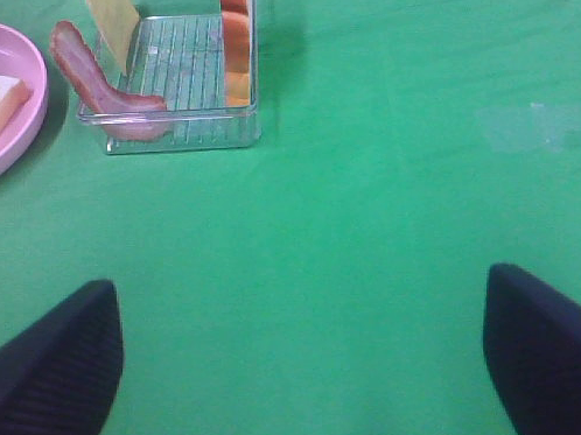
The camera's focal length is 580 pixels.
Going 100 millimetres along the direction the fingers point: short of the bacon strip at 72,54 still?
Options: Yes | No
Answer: Yes
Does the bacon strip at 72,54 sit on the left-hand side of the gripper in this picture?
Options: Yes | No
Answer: Yes
